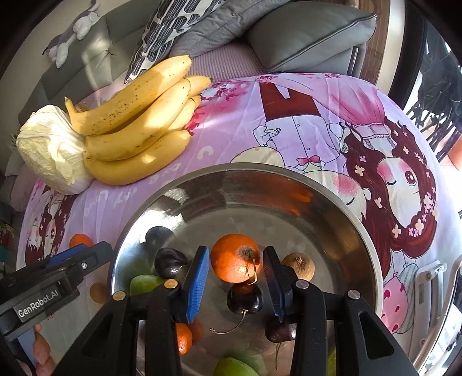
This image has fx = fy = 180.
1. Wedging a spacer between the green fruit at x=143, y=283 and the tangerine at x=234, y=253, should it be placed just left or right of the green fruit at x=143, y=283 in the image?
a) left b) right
b
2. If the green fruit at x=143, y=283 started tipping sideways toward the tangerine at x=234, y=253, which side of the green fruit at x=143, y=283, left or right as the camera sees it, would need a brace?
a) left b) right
b
